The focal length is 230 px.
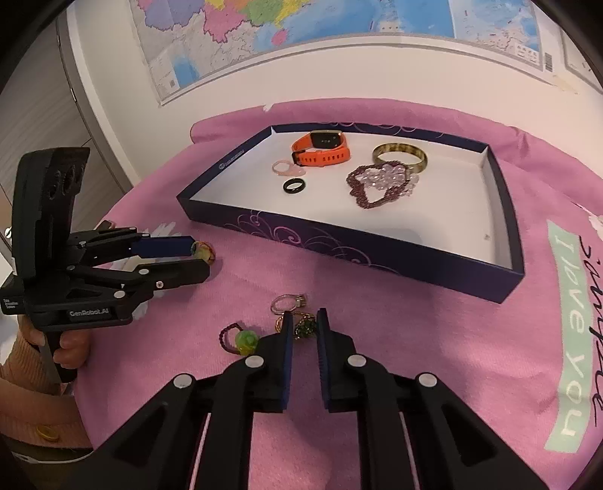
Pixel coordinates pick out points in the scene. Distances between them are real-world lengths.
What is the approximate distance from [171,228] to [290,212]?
0.14m

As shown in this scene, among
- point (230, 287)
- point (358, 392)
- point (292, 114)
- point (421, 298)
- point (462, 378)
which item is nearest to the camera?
point (358, 392)

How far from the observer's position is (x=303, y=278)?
15.3 centimetres

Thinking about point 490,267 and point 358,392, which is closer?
point 358,392

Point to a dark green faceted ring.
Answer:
[305, 328]

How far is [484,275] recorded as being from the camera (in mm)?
97

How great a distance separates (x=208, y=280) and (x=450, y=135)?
0.29 metres

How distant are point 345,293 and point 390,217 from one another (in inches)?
2.99

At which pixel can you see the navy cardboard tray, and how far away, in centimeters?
[377, 247], 12.8 centimeters

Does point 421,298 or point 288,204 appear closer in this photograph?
point 421,298

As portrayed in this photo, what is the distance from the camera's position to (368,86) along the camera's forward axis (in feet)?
0.89

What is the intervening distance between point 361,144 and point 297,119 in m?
0.17

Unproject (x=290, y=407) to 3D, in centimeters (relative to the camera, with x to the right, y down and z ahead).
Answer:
(-0.6, 7.6, 10.2)

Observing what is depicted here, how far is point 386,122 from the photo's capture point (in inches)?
11.15

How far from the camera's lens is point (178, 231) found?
0.749ft

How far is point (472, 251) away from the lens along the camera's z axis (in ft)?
0.44

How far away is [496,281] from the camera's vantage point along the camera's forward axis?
0.10 m

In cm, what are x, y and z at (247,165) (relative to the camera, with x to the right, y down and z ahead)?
(-7.2, -12.5, 27.8)

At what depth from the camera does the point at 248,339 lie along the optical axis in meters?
0.12
